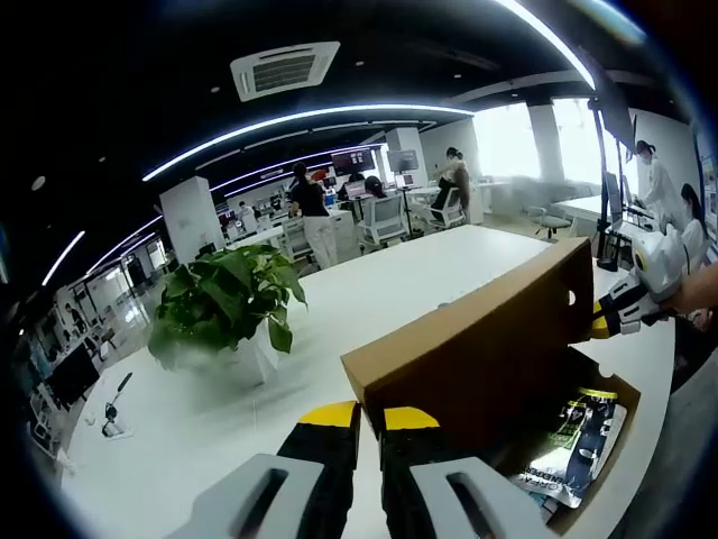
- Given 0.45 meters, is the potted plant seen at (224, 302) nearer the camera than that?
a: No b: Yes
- b: Yes
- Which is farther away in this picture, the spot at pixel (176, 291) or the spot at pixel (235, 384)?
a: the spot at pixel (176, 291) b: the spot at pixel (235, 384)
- b: the spot at pixel (235, 384)
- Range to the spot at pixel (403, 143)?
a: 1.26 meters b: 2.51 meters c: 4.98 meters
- c: 4.98 meters
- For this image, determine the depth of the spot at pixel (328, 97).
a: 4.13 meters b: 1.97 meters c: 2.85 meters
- c: 2.85 meters
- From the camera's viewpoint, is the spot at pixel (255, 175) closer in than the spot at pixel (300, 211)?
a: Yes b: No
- b: No
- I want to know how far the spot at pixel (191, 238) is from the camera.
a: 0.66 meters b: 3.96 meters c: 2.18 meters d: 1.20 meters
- b: 3.96 meters
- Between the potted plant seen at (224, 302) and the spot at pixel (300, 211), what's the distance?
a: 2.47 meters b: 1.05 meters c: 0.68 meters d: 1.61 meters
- a: 2.47 meters
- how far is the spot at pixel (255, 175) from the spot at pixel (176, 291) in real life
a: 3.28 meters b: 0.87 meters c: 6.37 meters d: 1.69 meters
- c: 6.37 meters
